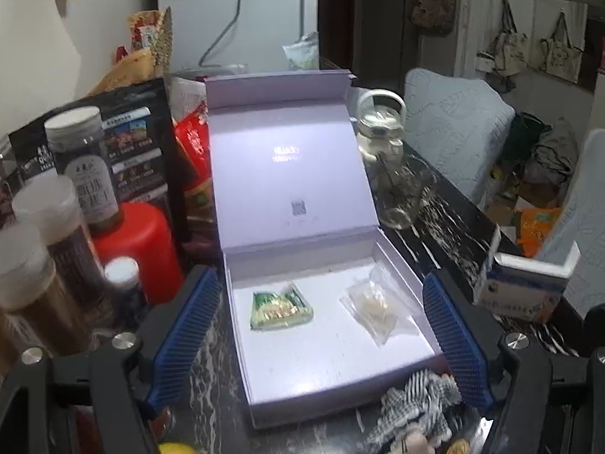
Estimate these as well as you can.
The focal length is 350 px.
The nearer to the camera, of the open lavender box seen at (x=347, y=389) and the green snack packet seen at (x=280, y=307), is the open lavender box.
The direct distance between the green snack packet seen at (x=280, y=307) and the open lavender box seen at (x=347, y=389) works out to 6.1 inches.
